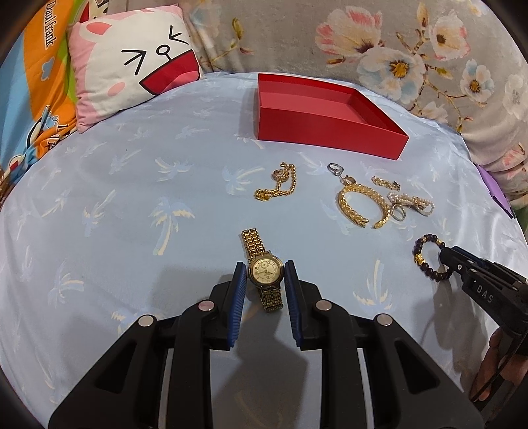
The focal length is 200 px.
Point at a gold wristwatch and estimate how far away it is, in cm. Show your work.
Location: (266, 268)
Edge pixels: (248, 272), (283, 265)
Size in pixels = √((283 − 248)² + (272 − 265)²) = 36 px
Real size ≈ 2.0 cm
Distance from the camera = focal length × real size ÷ size in pixels = 200 × 2.0 ÷ 36 = 11.1 cm
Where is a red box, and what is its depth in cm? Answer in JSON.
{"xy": [347, 128], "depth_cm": 24.6}
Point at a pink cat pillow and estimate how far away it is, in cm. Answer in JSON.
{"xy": [131, 72], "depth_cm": 28.8}
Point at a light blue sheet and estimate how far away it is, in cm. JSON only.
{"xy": [96, 252], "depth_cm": 12.7}
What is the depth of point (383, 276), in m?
0.143
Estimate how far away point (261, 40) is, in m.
0.411
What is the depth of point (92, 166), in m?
0.199
